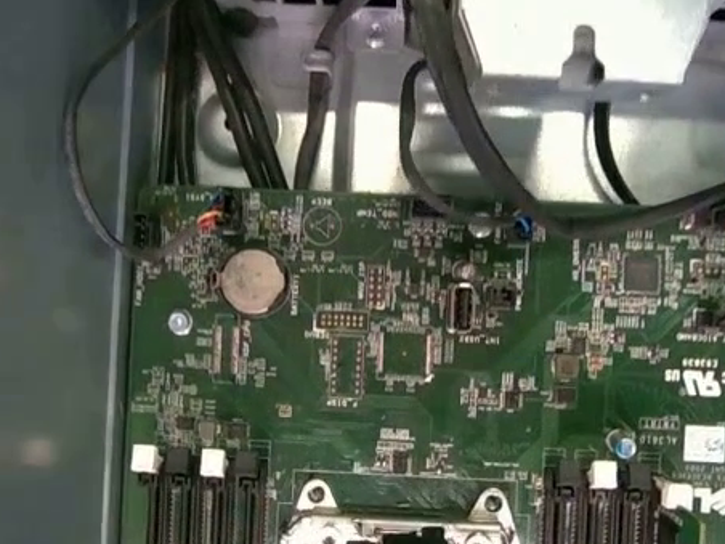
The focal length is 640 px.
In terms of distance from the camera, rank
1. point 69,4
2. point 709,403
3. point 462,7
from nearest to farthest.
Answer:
point 462,7 → point 69,4 → point 709,403

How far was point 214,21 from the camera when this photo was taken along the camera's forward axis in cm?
21.6

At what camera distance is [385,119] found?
0.723ft

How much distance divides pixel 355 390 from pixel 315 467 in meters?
0.028

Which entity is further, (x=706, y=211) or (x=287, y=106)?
(x=287, y=106)

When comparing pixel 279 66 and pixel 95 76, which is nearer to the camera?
pixel 95 76

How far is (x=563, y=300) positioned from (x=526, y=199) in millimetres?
51

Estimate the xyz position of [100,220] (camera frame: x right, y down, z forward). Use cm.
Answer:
(-7.1, -1.4, 17.5)

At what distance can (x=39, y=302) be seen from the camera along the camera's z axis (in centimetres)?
15.8

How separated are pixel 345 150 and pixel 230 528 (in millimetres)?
130

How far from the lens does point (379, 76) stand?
221 millimetres

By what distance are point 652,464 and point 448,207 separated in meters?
0.104

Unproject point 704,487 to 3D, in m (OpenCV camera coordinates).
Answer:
(0.109, 0.068, 0.195)

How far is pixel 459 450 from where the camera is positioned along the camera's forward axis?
199 millimetres

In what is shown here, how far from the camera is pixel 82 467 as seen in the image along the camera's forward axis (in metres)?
0.182

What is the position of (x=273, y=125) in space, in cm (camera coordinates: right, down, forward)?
(-3.1, -5.1, 22.5)

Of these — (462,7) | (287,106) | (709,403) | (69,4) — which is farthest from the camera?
(287,106)

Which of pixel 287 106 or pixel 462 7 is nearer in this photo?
pixel 462 7

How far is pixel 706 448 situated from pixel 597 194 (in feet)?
0.292

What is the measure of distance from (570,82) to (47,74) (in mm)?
123

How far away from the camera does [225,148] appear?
224 millimetres

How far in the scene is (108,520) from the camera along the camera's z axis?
19.6cm

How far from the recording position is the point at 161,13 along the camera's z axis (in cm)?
19.3
